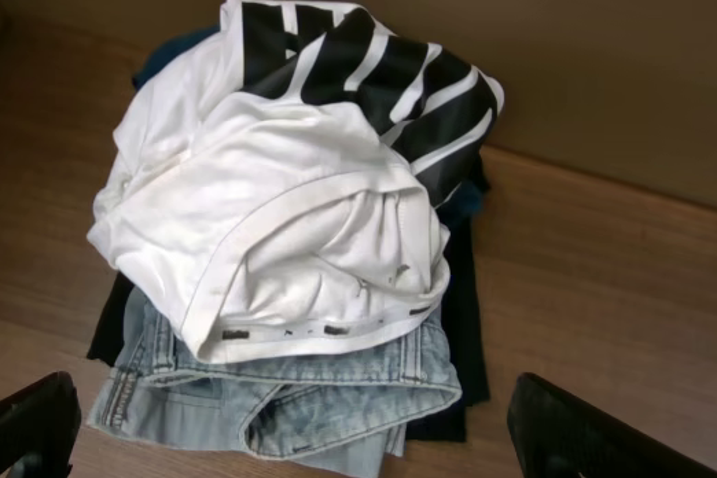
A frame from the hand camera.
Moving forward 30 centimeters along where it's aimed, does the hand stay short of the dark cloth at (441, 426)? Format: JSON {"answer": false}
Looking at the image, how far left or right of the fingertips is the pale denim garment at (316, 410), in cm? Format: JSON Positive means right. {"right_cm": 1.3}
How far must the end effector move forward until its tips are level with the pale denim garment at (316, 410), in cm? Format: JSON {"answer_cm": 13.6}
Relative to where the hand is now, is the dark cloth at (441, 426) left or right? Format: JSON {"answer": "right"}
